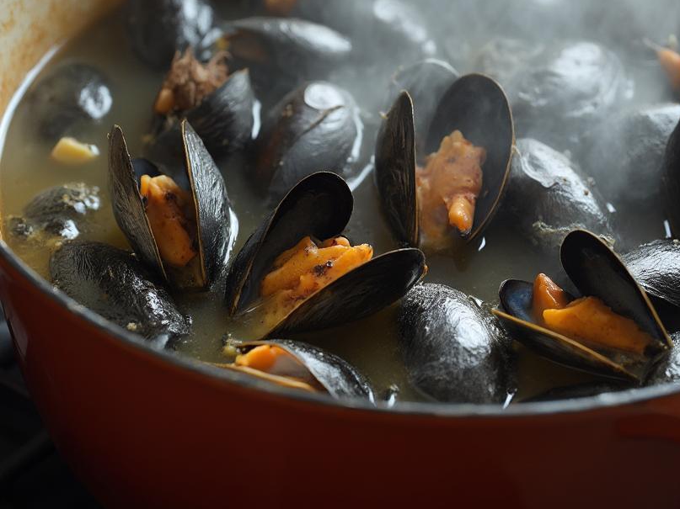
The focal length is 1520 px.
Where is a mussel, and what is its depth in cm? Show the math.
Location: (313, 267)
Endpoints: (225, 287), (420, 251)
Size in the image = √((420 - 225)² + (287 - 251)²) = 198 px
Physical size ≈ 7.0 cm
Distance = focal length × physical size / size in the image = 1520 × 7.0 / 198 = 53.7 cm
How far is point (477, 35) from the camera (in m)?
0.686
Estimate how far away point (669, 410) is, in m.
0.419
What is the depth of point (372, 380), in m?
0.515
